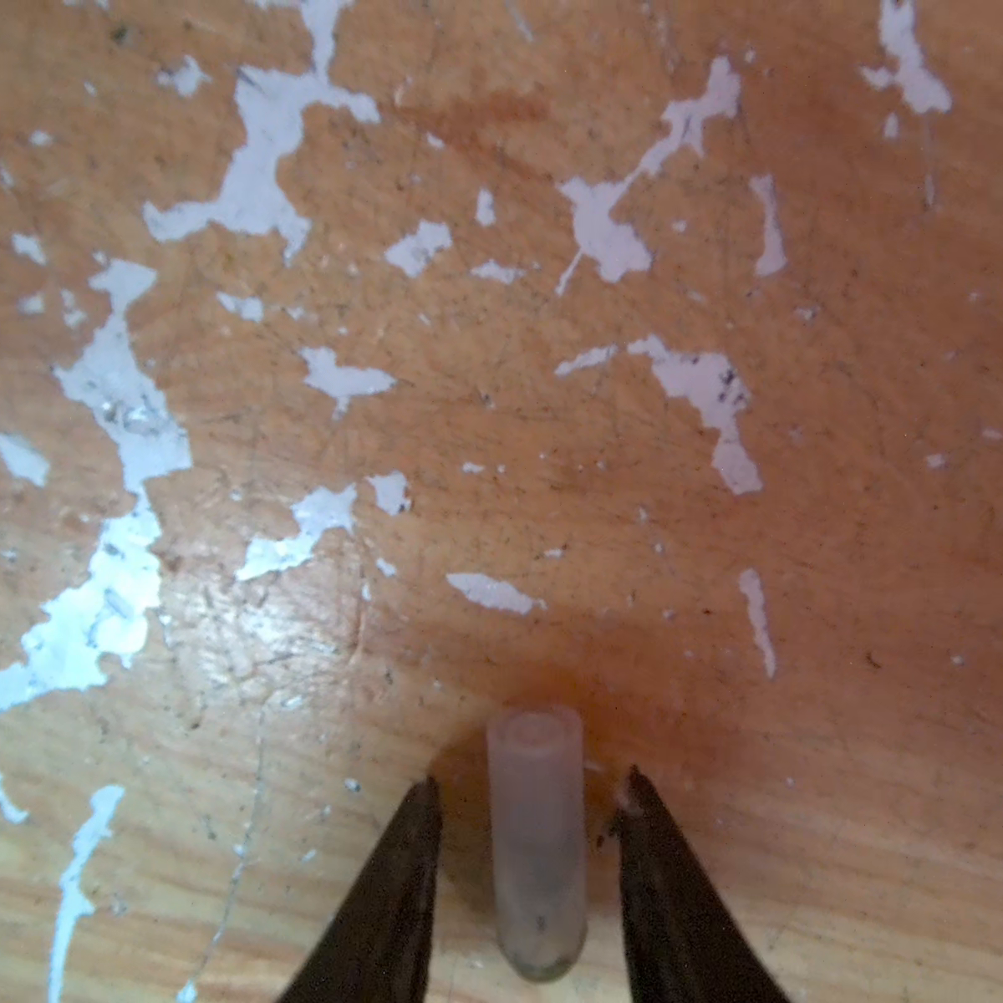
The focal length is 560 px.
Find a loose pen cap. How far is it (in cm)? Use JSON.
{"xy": [535, 834], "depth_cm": 8.8}
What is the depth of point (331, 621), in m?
0.093
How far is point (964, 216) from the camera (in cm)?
9.4
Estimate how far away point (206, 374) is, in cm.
8.8
